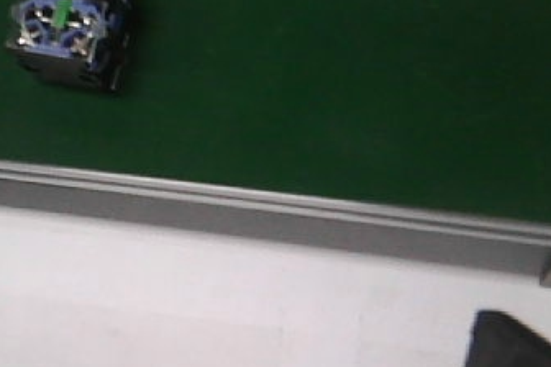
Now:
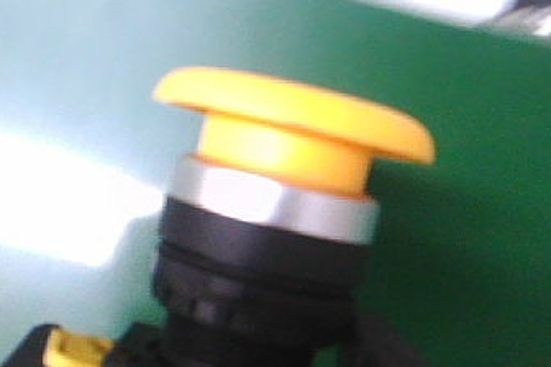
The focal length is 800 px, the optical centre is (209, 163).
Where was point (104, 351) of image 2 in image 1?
on the gripper
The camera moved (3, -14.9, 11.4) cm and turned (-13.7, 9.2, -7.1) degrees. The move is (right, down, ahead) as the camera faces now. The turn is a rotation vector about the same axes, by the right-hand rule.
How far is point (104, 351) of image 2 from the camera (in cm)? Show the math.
Same point in image 1: it moves with the camera, so can't triangulate
Depth by eye ≈ 10.4 cm
